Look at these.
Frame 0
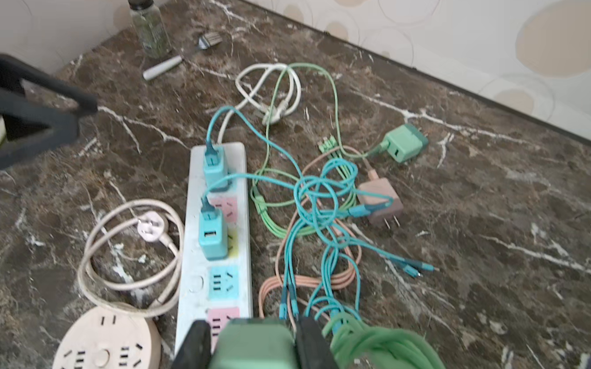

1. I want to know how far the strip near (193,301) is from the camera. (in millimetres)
About 316 mm
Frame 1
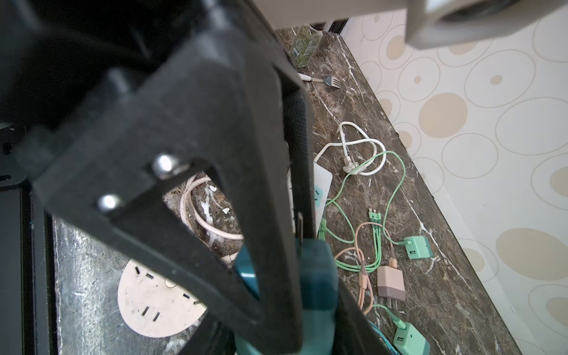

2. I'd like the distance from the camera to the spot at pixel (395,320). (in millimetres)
About 331 mm
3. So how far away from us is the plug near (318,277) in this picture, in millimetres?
About 72 mm
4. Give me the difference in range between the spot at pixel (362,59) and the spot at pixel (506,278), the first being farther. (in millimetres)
About 198 mm
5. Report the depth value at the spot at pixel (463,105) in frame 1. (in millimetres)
About 471 mm
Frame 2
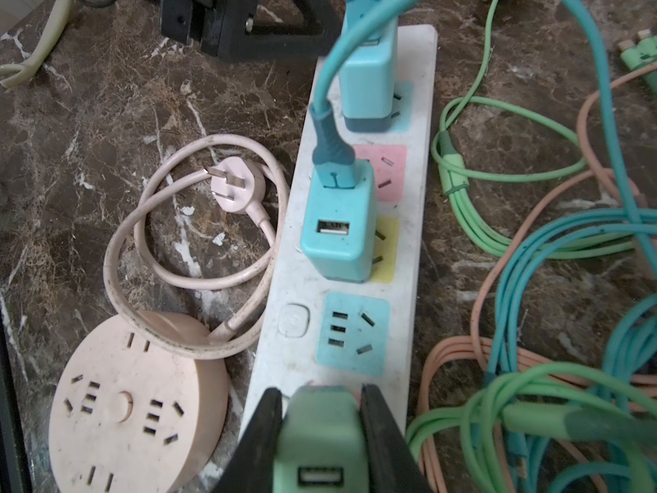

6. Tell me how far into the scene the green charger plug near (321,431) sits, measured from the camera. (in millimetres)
About 71 mm
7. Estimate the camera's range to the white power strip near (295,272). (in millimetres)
About 152 mm
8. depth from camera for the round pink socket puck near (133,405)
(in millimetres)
About 153 mm
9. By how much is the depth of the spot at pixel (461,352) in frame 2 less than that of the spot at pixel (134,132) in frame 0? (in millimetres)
314 mm
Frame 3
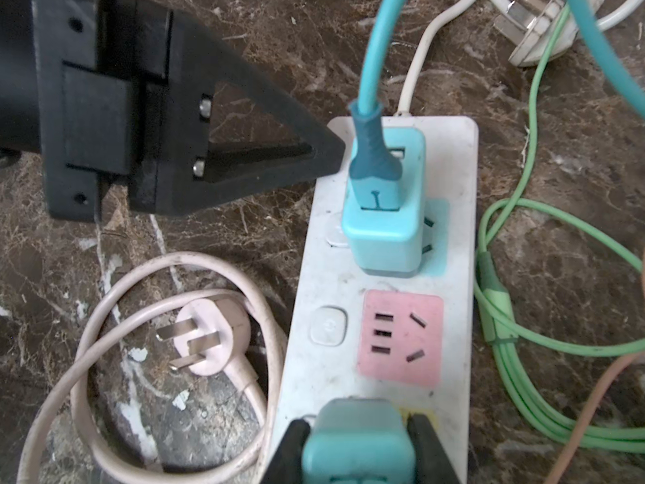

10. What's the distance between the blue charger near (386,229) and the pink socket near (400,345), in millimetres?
About 55 mm
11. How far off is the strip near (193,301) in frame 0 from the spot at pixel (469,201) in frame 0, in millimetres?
About 367 mm
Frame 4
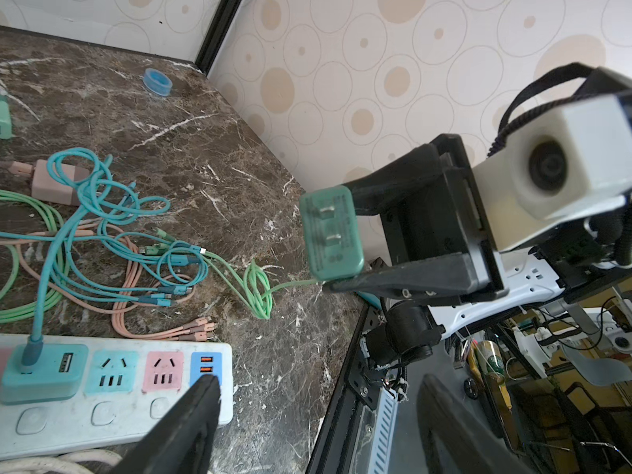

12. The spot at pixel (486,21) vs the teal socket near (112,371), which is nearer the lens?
The teal socket near (112,371)
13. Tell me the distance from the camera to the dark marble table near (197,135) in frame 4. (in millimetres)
About 544 mm
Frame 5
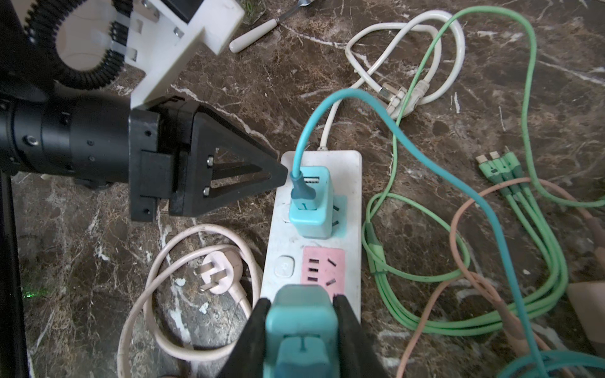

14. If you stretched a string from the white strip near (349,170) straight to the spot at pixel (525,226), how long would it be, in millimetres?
About 145 mm
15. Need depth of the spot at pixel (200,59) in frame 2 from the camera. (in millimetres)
About 258 mm
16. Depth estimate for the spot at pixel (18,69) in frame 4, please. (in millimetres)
About 369 mm
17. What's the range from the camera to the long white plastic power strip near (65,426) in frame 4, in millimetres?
About 203 mm
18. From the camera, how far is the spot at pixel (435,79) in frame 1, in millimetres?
About 506 mm
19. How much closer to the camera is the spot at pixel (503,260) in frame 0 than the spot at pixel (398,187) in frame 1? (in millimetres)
87 mm
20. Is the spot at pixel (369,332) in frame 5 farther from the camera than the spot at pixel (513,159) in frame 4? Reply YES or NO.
YES
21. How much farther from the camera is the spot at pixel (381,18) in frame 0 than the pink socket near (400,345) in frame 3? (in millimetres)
435 mm
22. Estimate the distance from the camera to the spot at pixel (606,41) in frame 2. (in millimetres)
About 184 mm
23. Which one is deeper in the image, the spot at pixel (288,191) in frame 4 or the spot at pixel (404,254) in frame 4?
The spot at pixel (288,191) in frame 4
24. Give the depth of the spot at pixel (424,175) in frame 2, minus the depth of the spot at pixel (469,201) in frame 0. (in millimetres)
-278 mm
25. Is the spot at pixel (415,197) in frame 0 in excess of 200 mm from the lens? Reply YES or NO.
YES
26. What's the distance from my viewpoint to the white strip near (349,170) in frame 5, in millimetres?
About 190 mm
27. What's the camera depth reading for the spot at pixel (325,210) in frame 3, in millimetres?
About 161 mm
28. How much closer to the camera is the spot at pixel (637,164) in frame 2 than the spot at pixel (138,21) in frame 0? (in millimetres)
334 mm
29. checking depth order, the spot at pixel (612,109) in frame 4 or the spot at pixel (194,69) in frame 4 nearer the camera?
The spot at pixel (612,109) in frame 4
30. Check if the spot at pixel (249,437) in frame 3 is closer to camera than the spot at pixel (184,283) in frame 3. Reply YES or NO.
YES
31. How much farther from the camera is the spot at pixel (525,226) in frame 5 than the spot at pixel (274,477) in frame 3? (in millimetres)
100 mm
